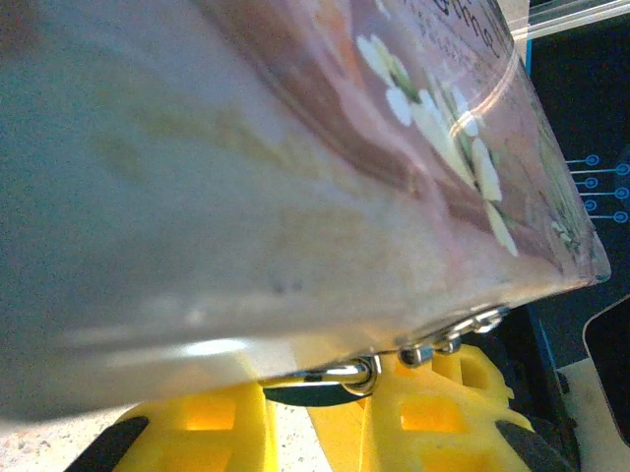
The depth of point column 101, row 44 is 3.7 cm.
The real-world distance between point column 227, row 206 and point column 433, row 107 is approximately 5.4 cm.
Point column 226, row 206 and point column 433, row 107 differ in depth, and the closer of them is point column 226, row 206.
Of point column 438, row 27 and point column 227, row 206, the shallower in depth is point column 227, row 206.
